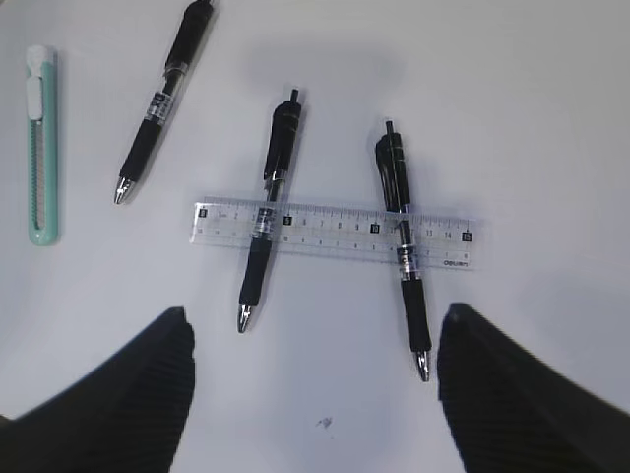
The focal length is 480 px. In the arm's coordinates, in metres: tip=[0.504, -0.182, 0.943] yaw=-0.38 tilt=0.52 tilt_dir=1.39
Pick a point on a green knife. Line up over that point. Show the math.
Green knife: pixel (42, 142)
Spot straight below the gripper: (337, 283)
Error right in the image ≈ -0.182 m
Error up in the image ≈ 0.088 m
Image right, in the arm's axes = (cos(yaw), sin(yaw)) = (cos(-0.38), sin(-0.38)) = (0.929, -0.371)
Image up, in the arm's axes = (-sin(yaw), cos(yaw)) = (0.371, 0.929)
Move = error right × image right + error up × image up = -0.182 × (0.929, -0.371) + 0.088 × (0.371, 0.929) = (-0.136, 0.149) m
Goal = tip + move = (0.504, -0.182) + (-0.136, 0.149) = (0.368, -0.033) m
Length of the move = √((-0.136)² + 0.149²) = 0.202 m
Already lined up (within 0.02 m)? 0.202 ≥ 0.02, so no
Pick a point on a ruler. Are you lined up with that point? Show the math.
Ruler: pixel (336, 234)
Spot straight below the gripper: (337, 283)
Error right in the image ≈ 0.000 m
Error up in the image ≈ 0.028 m
Image right, in the arm's axes = (cos(yaw), sin(yaw)) = (cos(-0.38), sin(-0.38)) = (0.929, -0.371)
Image up, in the arm's axes = (-sin(yaw), cos(yaw)) = (0.371, 0.929)
Move = error right × image right + error up × image up = 0.000 × (0.929, -0.371) + 0.028 × (0.371, 0.929) = (0.010, 0.026) m
Goal = tip + move = (0.504, -0.182) + (0.010, 0.026) = (0.514, -0.156) m
Length of the move = √(0.010² + 0.026²) = 0.028 m
Lined up (within 0.02 m)? 0.028 ≥ 0.02, so no
